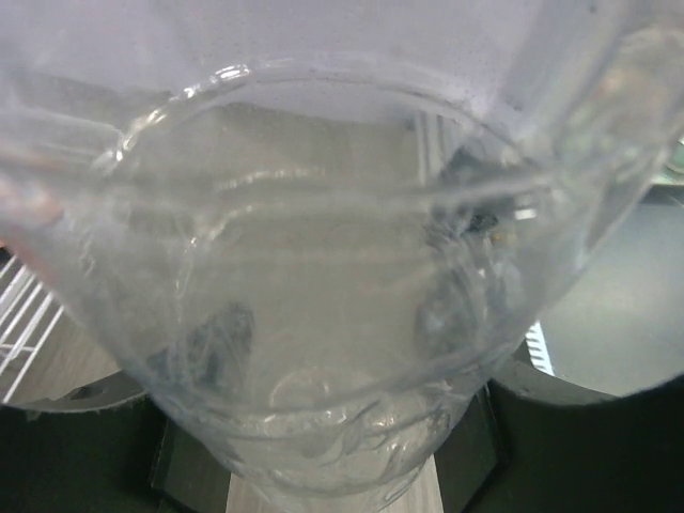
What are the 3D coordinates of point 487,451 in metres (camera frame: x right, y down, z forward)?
(0.027, 0.036, 0.079)

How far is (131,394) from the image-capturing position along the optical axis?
70 millimetres

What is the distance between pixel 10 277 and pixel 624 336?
689 mm

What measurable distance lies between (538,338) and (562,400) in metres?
0.465

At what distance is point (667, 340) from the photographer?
50.7 cm

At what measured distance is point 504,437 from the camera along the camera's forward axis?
0.234ft

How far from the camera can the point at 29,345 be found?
0.388 m

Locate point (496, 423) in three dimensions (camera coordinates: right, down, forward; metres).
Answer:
(0.028, 0.030, 0.076)

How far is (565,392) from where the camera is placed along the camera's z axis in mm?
70

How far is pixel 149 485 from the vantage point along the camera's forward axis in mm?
69

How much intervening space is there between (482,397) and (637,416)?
0.130 feet

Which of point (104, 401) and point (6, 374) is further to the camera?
point (6, 374)

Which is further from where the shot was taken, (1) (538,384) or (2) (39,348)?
(2) (39,348)

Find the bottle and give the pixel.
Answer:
[322,322]

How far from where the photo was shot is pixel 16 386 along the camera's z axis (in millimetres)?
365

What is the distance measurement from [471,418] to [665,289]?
2.062 ft

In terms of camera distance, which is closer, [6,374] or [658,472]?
[658,472]

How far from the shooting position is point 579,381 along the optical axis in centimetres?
45.5
